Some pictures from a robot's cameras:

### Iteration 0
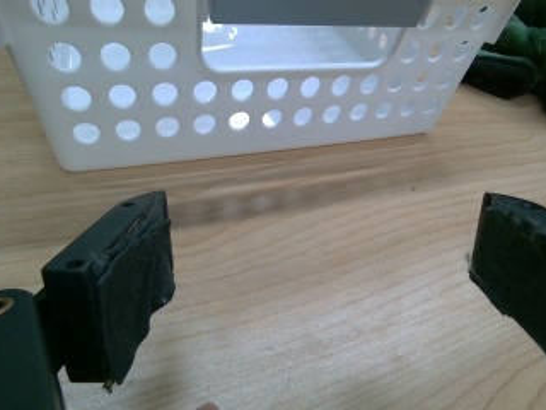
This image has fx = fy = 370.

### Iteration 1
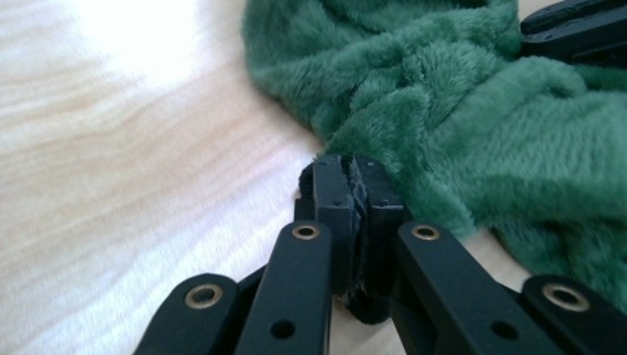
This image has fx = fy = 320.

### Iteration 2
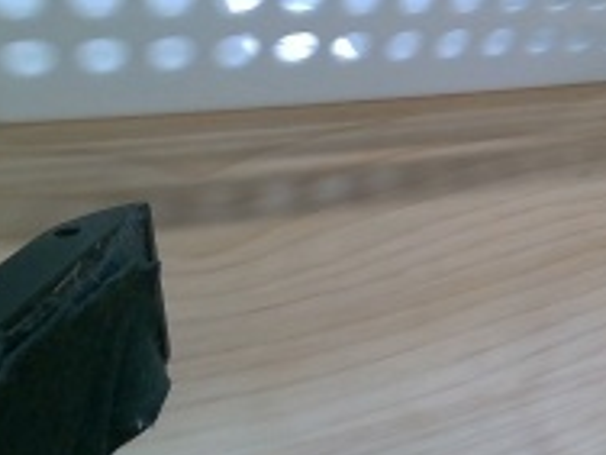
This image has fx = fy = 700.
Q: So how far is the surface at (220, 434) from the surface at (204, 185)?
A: The distance is about 63 mm.
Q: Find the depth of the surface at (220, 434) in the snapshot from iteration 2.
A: Depth: 136 mm.
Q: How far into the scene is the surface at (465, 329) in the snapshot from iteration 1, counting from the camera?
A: 48 mm, roughly.
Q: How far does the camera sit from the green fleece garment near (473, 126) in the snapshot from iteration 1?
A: It's about 110 mm away.
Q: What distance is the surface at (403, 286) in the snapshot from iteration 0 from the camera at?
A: 140 mm, roughly.
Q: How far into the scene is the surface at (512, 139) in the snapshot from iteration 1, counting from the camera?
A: It's about 111 mm away.
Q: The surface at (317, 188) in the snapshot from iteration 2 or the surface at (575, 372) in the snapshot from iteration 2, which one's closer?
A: The surface at (575, 372) in the snapshot from iteration 2 is in front.
